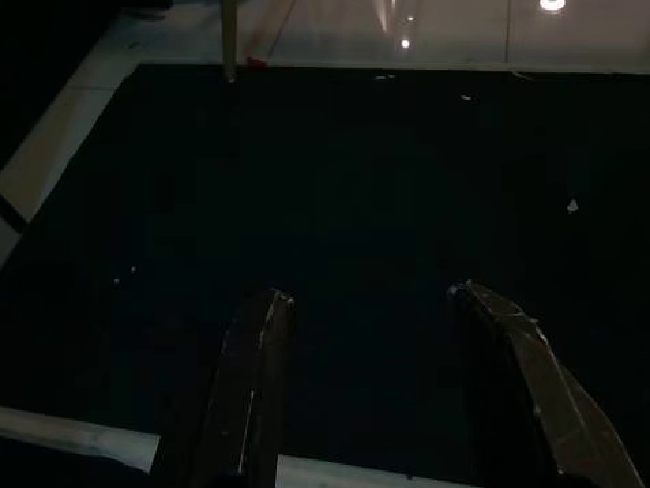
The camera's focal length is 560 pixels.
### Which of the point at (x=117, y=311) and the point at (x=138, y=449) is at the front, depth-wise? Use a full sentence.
In this photo, of the point at (x=117, y=311) and the point at (x=138, y=449), the one closer to the camera is the point at (x=138, y=449).

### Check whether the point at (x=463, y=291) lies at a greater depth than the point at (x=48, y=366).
Nope

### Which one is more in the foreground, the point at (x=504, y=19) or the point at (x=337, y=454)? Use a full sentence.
In the comparison between the point at (x=504, y=19) and the point at (x=337, y=454), the closer to the camera is the point at (x=337, y=454).

